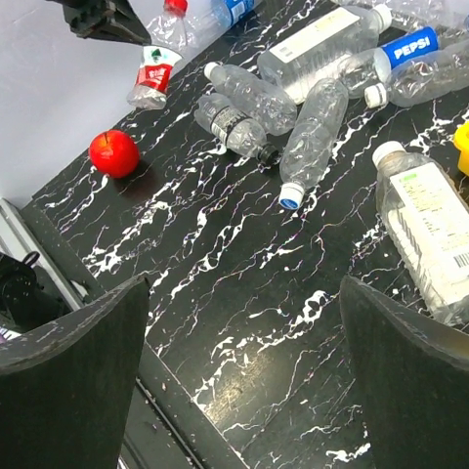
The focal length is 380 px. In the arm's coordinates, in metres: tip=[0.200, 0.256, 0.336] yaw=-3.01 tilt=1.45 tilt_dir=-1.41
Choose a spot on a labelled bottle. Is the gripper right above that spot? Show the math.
Labelled bottle: at (464, 276)
Going straight down, the gripper lands at: (332, 412)
Error right in the picture ≈ 0.145 m
Error up in the picture ≈ 0.100 m
Picture right, in the arm's axes = (cos(yaw), sin(yaw)) = (cos(-3.01), sin(-3.01)) = (-0.991, -0.131)
Picture up, in the arm's axes = (-sin(yaw), cos(yaw)) = (0.131, -0.991)
Move = error right × picture right + error up × picture up = 0.145 × (-0.991, -0.131) + 0.100 × (0.131, -0.991) = (-0.131, -0.118) m
Target = tip + move = (0.200, 0.256) + (-0.131, -0.118) = (0.069, 0.138) m
Distance to move = √((-0.131)² + (-0.118)²) = 0.176 m
Lined up (within 0.02 m)? 0.176 ≥ 0.02, so no
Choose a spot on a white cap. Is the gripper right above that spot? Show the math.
White cap: at (290, 199)
Going straight down, the gripper lands at: (332, 412)
Error right in the picture ≈ -0.018 m
Error up in the picture ≈ 0.252 m
Picture right, in the arm's axes = (cos(yaw), sin(yaw)) = (cos(-3.01), sin(-3.01)) = (-0.991, -0.131)
Picture up, in the arm's axes = (-sin(yaw), cos(yaw)) = (0.131, -0.991)
Move = error right × picture right + error up × picture up = -0.018 × (-0.991, -0.131) + 0.252 × (0.131, -0.991) = (0.051, -0.247) m
Target = tip + move = (0.200, 0.256) + (0.051, -0.247) = (0.251, 0.009) m
Distance to move = √(0.051² + (-0.247)²) = 0.252 m
Lined up (within 0.02 m)? 0.252 ≥ 0.02, so no
